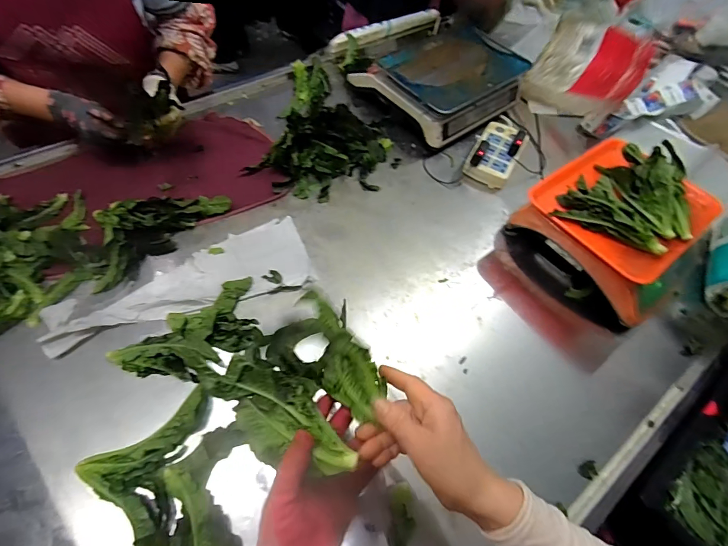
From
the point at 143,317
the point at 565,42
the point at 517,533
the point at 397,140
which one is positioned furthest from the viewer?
the point at 565,42

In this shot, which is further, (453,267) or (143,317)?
(453,267)

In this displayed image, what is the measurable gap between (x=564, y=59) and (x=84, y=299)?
3.923 ft

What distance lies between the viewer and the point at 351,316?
2.059 ft

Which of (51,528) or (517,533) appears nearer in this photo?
(517,533)

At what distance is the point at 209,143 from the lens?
803 millimetres

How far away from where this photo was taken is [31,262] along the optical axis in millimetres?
601

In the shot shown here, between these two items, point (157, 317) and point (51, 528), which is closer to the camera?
point (51, 528)

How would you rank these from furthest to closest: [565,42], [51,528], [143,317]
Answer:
[565,42] → [143,317] → [51,528]

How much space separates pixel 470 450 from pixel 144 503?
1.338 feet

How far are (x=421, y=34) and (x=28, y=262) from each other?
3.731ft

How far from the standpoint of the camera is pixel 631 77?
2.858 feet

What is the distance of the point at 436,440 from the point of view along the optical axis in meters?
0.326

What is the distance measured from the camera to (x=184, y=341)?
0.555 meters

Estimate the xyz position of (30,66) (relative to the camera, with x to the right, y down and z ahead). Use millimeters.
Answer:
(-555, -345, 618)

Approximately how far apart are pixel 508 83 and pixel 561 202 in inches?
14.58

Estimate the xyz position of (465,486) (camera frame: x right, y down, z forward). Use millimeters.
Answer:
(84, 176, 306)

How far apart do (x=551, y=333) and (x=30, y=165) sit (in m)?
1.087

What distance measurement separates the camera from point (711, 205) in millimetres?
656

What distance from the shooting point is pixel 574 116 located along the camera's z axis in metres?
0.932

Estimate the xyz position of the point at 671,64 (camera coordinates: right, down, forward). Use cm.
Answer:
(78.7, -53.3, 95.0)

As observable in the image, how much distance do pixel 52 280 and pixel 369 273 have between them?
527mm

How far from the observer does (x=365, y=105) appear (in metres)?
0.932
